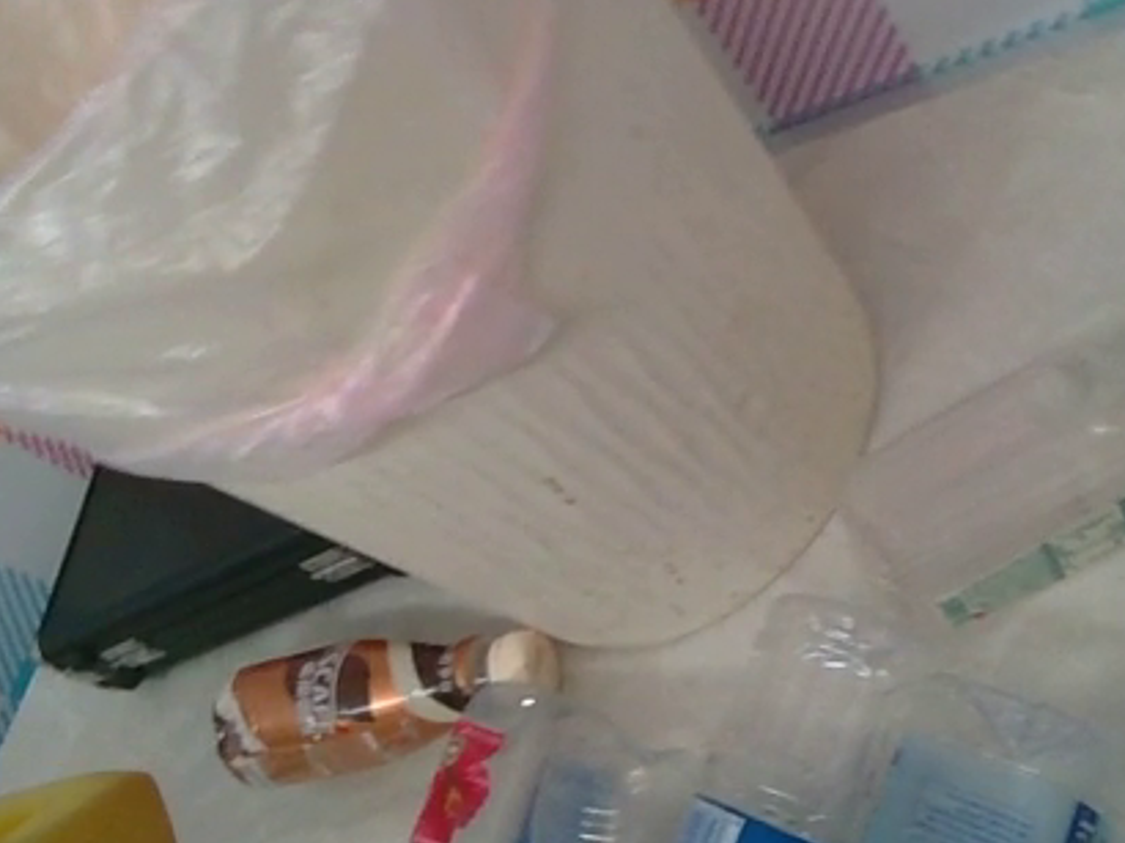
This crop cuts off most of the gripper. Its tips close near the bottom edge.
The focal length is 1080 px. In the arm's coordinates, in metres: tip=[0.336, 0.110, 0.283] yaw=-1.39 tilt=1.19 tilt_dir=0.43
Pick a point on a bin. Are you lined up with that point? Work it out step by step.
Bin: at (374, 248)
Going straight down, the gripper lands: below the image
Offset right in the image ~ -0.111 m
Offset up in the image ~ 0.165 m
Image right, in the arm's axes = (cos(yaw), sin(yaw)) = (cos(-1.39), sin(-1.39)) = (0.180, -0.984)
Image up, in the arm's axes = (-sin(yaw), cos(yaw)) = (0.984, 0.180)
Move = offset right * image right + offset up * image up = -0.111 * (0.180, -0.984) + 0.165 * (0.984, 0.180) = (0.142, 0.139) m
Target = tip + move = (0.336, 0.110) + (0.142, 0.139) = (0.478, 0.249) m
Distance to move = sqrt(0.142**2 + 0.139**2) = 0.199 m
Lined up (within 0.02 m)? 0.199 >= 0.02, so no
